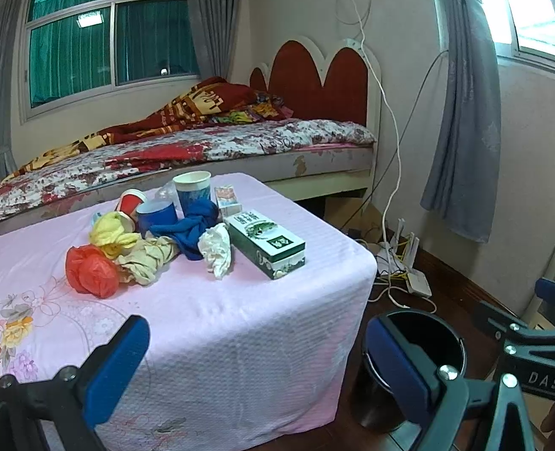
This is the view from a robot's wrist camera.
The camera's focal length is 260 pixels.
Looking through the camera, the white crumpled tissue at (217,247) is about 324 millimeters away.
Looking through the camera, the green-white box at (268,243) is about 325 millimeters away.
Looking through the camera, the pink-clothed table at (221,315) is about 265 millimeters away.
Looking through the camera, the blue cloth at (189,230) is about 389 millimeters away.
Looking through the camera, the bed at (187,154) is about 759 millimeters away.
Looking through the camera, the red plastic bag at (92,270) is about 258 millimeters away.
